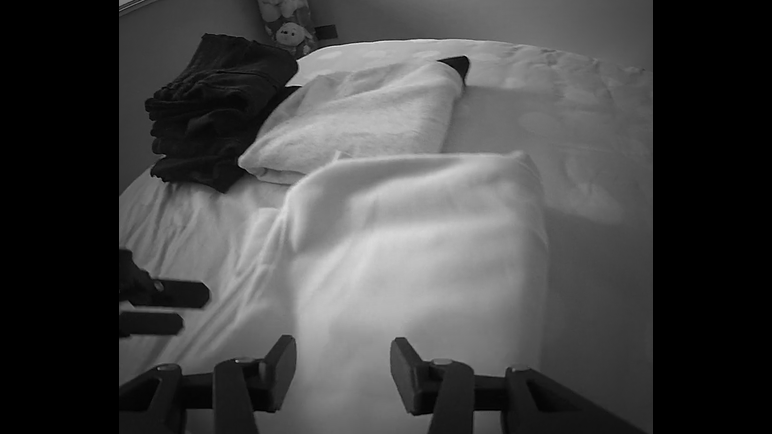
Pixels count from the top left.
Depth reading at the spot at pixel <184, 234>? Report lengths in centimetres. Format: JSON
{"answer_cm": 42.7}
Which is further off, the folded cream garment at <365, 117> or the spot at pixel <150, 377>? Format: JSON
{"answer": "folded cream garment at <365, 117>"}
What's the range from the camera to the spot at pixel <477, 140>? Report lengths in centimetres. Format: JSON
{"answer_cm": 48.4}
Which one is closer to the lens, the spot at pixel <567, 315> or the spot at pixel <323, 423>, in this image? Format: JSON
{"answer": "spot at pixel <323, 423>"}
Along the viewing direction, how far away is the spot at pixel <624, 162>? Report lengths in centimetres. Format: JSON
{"answer_cm": 42.5}
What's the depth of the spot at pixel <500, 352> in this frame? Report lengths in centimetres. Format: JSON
{"answer_cm": 20.9}
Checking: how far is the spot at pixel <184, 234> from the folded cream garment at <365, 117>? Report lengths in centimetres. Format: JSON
{"answer_cm": 28.8}
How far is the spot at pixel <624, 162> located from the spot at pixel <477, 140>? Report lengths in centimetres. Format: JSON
{"answer_cm": 22.2}
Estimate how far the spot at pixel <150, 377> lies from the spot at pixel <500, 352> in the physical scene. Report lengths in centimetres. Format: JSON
{"answer_cm": 20.0}
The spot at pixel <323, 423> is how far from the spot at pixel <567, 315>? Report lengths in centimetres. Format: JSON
{"answer_cm": 22.0}
